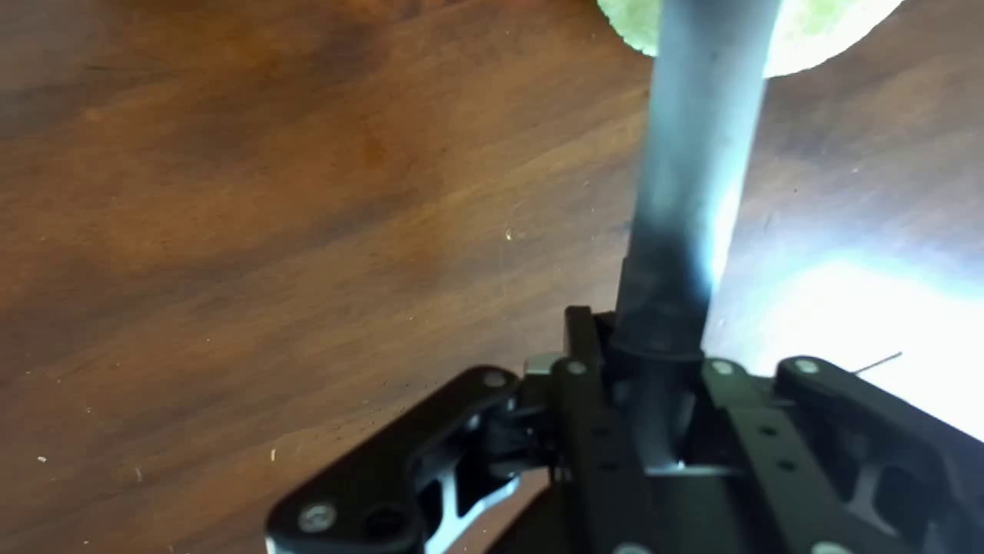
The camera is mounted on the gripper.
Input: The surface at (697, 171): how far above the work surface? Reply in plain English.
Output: It's 156 mm up.
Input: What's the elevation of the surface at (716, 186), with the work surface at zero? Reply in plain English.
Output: It's 157 mm up.
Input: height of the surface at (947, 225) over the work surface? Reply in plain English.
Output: It's 0 mm up.
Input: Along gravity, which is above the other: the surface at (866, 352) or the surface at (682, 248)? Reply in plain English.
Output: The surface at (682, 248) is higher.
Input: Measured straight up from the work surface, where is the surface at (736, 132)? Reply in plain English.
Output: It's 158 mm up.
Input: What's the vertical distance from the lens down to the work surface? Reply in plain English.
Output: The camera is at 257 mm.
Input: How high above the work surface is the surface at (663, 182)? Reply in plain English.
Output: It's 151 mm up.
